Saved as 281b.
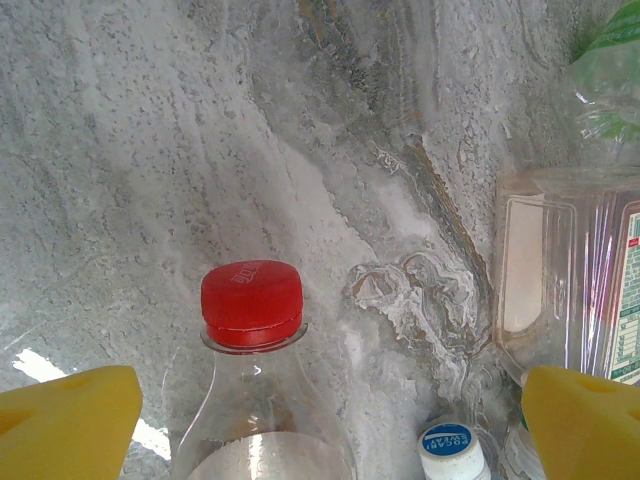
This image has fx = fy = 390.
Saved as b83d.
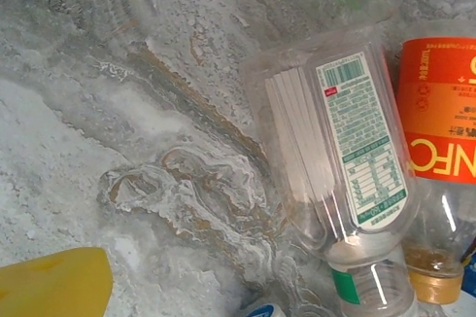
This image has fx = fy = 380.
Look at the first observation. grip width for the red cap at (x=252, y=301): 2.9 cm
